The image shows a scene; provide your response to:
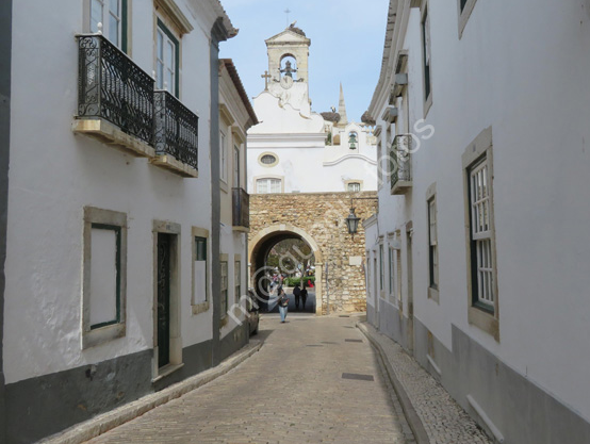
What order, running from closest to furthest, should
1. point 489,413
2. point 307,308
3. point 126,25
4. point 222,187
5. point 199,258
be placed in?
1. point 489,413
2. point 126,25
3. point 199,258
4. point 222,187
5. point 307,308

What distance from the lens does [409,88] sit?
11.1 meters

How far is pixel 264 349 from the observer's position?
14359 millimetres

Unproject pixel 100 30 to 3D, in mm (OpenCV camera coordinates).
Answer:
(-2098, -2077, 6325)

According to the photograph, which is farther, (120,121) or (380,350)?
(380,350)

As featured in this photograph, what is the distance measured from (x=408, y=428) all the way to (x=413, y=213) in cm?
545

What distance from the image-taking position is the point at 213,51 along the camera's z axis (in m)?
11.1

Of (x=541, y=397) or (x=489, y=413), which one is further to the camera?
(x=489, y=413)

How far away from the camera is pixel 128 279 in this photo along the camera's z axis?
707cm

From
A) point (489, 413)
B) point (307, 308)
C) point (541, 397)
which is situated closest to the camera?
point (541, 397)

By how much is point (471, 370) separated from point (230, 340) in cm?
762

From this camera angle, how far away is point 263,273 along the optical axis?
29.6 meters

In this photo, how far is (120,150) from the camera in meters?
6.85

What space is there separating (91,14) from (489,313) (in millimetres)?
5289

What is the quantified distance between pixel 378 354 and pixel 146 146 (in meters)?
7.60

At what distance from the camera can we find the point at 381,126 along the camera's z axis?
1634 centimetres

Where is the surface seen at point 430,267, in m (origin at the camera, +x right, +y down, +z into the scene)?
(2.24, 0.76, 9.22)

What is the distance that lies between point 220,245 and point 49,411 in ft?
22.9

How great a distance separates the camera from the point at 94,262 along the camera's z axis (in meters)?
6.32

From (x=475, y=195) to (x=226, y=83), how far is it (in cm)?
784

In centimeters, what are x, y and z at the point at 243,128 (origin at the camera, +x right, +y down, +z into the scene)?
(-140, -257, 1573)

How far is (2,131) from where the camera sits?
189 inches

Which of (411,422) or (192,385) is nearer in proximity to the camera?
(411,422)
